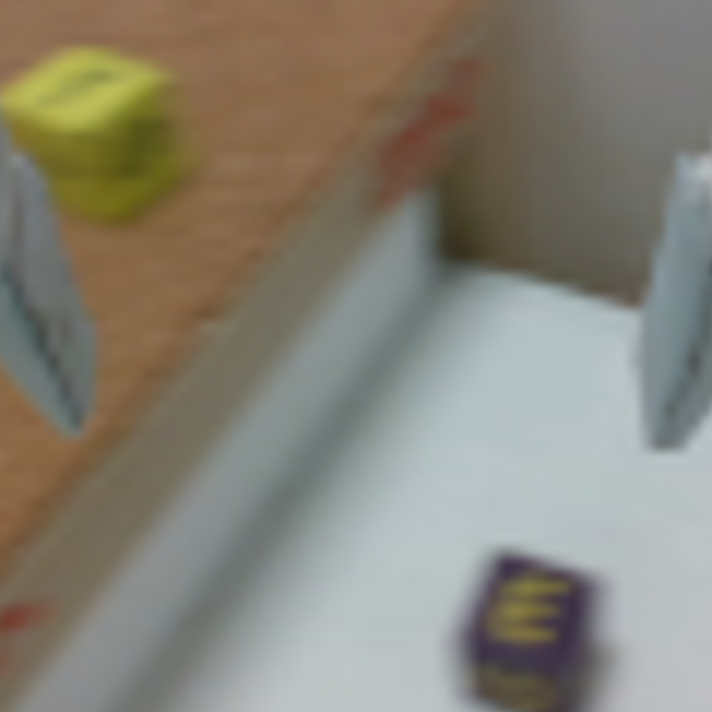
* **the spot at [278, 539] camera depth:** 43 cm
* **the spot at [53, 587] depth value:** 31 cm
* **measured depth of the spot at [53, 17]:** 47 cm
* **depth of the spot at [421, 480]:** 44 cm
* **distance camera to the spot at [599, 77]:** 54 cm
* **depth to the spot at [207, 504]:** 41 cm
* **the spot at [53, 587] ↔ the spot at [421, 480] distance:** 16 cm
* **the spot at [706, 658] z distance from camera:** 38 cm
